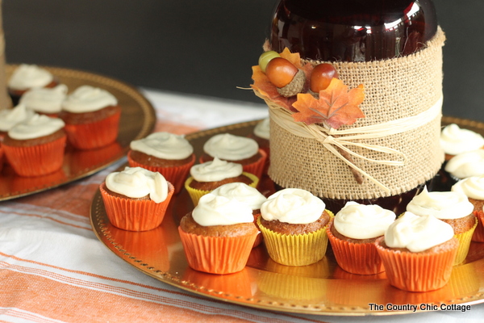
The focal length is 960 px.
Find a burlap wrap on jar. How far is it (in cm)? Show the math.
Position in the image: (372, 134)
Endpoints: (278, 184), (441, 87)
Span in pixels = √((441 - 278)² + (184 - 87)²) = 190 px
Physical span ≈ 12.3 cm
Depth = focal length · physical span / span in pixels = 960 · 12.3 / 190 = 62.1 cm
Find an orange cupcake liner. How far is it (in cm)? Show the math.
Position in the image: (418, 267)
Endpoints: (383, 265), (452, 269)
Span in pixels = √((452 - 383)² + (269 - 265)²) = 69 px
Physical span ≈ 3.9 cm
Depth = focal length · physical span / span in pixels = 960 · 3.9 / 69 = 54.3 cm
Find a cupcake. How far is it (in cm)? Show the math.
Position in the image: (418, 252)
Endpoints: (405, 212), (431, 290)
Span in pixels = √((431 - 405)² + (290 - 212)²) = 82 px
Physical span ≈ 4.7 cm
Depth = focal length · physical span / span in pixels = 960 · 4.7 / 82 = 55.0 cm
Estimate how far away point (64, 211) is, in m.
0.705
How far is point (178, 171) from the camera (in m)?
0.705
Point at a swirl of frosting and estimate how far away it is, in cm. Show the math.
Position in the image: (417, 232)
Endpoints: (385, 234), (452, 230)
Span in pixels = √((452 - 385)² + (234 - 230)²) = 67 px
Physical span ≈ 3.9 cm
Depth = focal length · physical span / span in pixels = 960 · 3.9 / 67 = 55.9 cm
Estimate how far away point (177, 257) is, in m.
0.601
